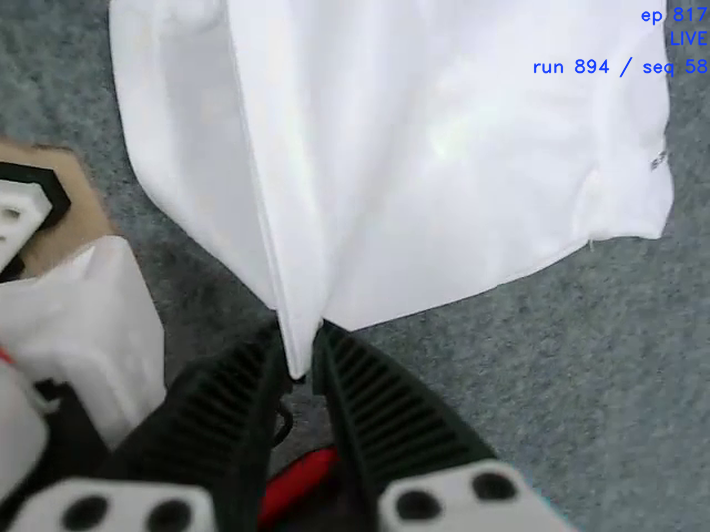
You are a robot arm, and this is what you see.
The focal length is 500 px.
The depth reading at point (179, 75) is 0.171 m.
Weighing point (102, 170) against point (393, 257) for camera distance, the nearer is point (102, 170).
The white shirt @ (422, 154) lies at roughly 0.201 m from the camera.
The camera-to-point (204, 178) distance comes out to 0.182 m.
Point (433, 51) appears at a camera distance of 0.191 m.
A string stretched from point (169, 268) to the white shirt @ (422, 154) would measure 0.109 m.
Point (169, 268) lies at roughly 0.195 m from the camera.
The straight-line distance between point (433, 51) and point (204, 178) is 0.098 m.
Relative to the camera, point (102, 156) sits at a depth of 0.176 m.
